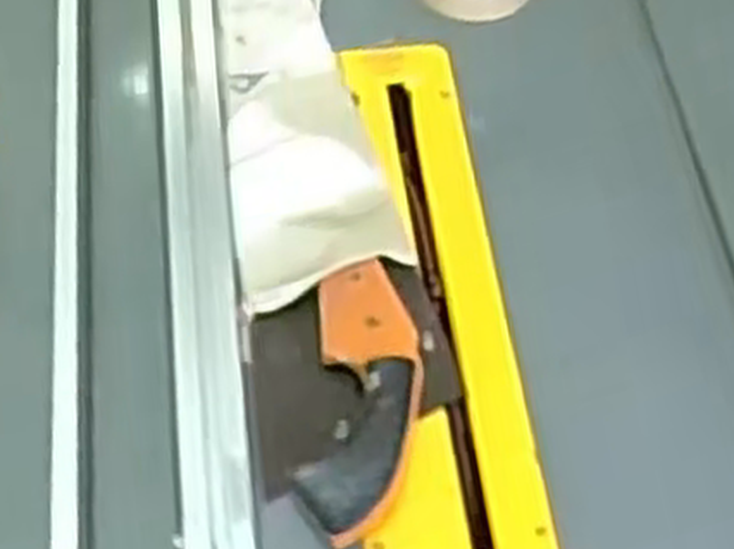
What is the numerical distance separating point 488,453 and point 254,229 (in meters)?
0.174

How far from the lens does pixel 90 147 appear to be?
762mm

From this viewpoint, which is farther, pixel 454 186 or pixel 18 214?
pixel 454 186

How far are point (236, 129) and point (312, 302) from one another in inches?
4.90

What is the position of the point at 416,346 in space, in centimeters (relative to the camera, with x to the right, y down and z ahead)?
(2.5, 3.7, 67.8)

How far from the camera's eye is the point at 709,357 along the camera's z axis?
0.713m

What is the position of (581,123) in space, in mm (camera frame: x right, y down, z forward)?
(128, -91, 793)

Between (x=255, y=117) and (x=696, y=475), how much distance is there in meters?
0.316

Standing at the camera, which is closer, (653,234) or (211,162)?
(211,162)

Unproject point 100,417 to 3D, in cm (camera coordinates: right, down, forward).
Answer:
(-13.6, 7.3, 66.5)

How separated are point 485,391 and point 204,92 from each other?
21.4 cm

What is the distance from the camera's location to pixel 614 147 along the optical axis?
2.552 feet

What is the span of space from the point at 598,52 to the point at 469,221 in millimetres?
148

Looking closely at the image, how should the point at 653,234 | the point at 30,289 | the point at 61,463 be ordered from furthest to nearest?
the point at 653,234, the point at 30,289, the point at 61,463

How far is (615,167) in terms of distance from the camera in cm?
77.2

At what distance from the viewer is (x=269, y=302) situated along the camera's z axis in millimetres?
694

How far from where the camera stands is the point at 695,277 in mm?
733

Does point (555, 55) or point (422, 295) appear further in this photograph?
point (555, 55)

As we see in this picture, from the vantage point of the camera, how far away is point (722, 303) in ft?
2.362

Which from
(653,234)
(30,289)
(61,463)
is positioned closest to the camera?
(61,463)

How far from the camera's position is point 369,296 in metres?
0.690

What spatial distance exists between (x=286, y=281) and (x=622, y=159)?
21.7cm

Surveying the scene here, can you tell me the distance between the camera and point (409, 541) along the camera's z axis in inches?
24.86
